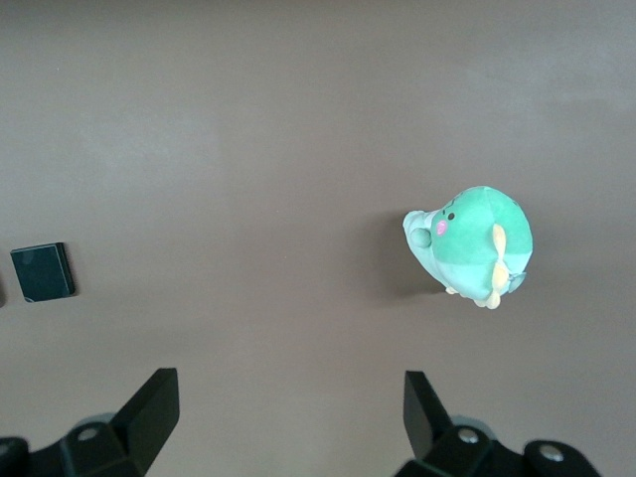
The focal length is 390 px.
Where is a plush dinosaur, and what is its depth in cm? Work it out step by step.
Pixel: (473, 243)
Edges: (444, 208), (518, 285)
Apparent size = sqrt((518 - 444)^2 + (285 - 208)^2) = 107 px
Real size ≈ 11.0 cm
Depth = focal length * real size / apparent size = 390 * 11.0 / 107 = 40.1 cm
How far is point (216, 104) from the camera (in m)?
0.547
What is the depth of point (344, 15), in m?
0.523
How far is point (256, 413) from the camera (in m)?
0.625
